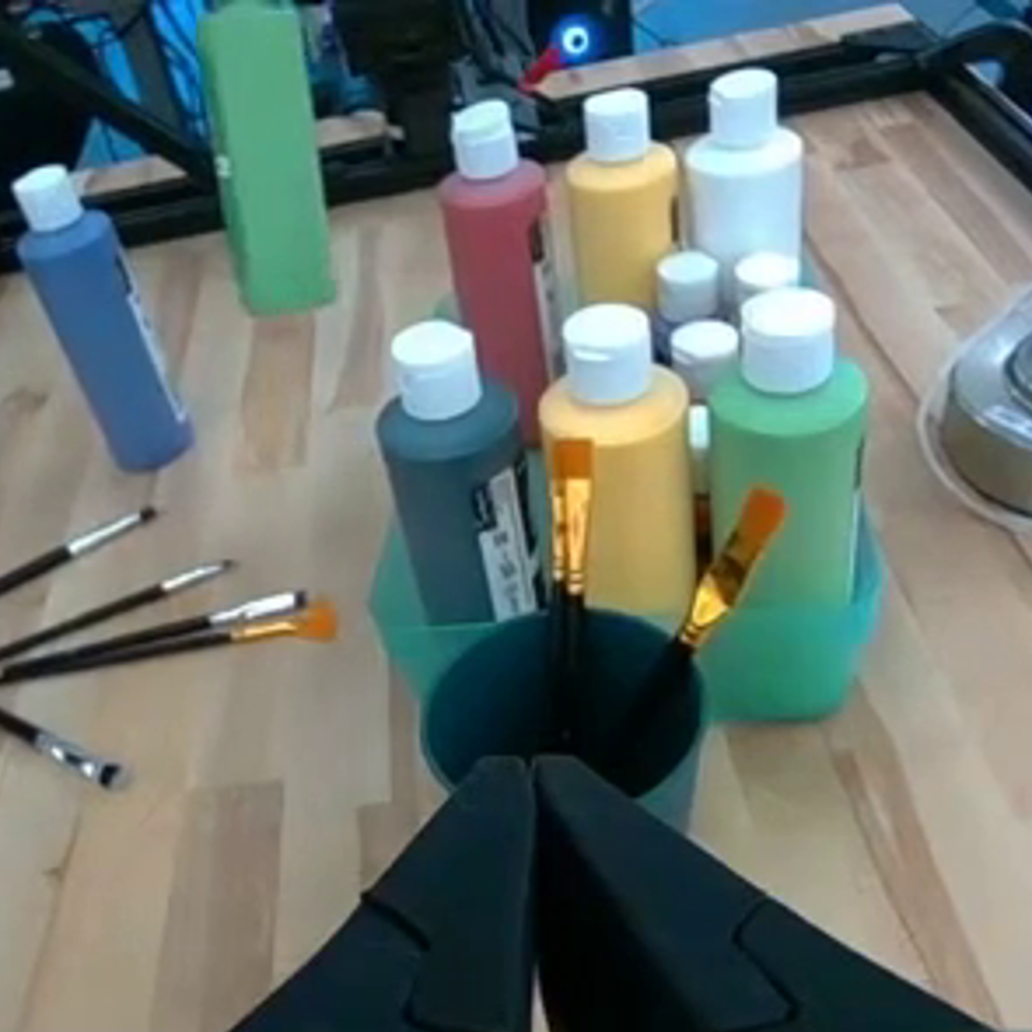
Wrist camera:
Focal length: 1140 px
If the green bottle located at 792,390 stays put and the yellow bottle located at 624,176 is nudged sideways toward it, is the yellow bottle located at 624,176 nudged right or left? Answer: Right
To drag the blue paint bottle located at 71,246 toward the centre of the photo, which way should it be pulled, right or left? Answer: Right
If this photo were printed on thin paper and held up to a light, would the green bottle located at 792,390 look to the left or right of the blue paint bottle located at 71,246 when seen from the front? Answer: Right
